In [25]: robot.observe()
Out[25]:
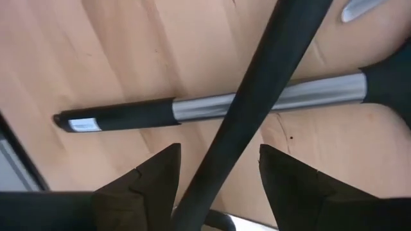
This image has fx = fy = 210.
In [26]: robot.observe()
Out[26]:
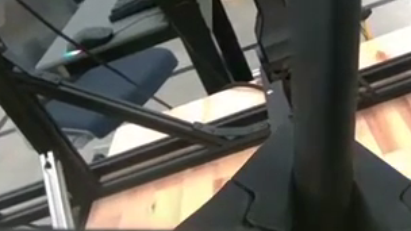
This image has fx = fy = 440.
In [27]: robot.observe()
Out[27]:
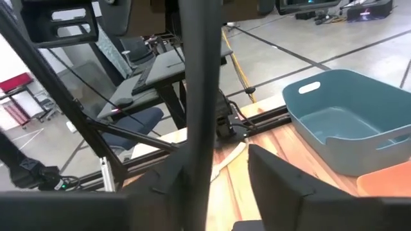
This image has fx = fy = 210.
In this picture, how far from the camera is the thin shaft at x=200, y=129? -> 2.8 inches
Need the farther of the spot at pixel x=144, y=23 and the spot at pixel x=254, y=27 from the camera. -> the spot at pixel x=254, y=27
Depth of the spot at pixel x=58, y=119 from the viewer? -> 185.4 inches
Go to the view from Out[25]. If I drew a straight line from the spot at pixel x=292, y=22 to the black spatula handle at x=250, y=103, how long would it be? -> 1.6 inches
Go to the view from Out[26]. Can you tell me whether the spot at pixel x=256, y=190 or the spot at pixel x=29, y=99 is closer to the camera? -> the spot at pixel x=256, y=190
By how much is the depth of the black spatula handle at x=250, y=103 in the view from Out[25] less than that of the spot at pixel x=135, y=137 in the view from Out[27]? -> 19.4 inches
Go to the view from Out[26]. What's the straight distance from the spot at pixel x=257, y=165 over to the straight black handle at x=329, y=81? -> 0.9 inches
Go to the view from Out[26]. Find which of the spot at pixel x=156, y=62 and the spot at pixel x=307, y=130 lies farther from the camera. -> the spot at pixel x=156, y=62
